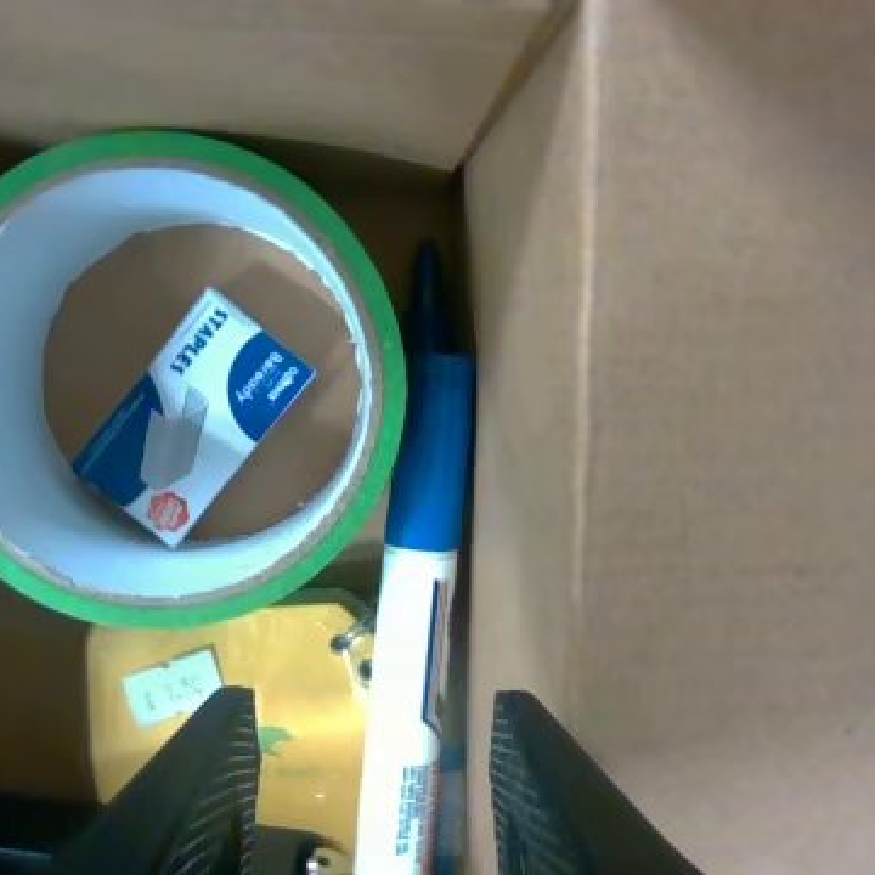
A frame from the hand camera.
Query: Shifting my gaze from the tape roll at (117, 185) to the marker at (424, 526) in this shot, do my eyes move right or left?
Result: Right
Query: If a crop mistakenly cut the tape roll at (117, 185) out of the photo, which half was kept, right or left?
Result: Right
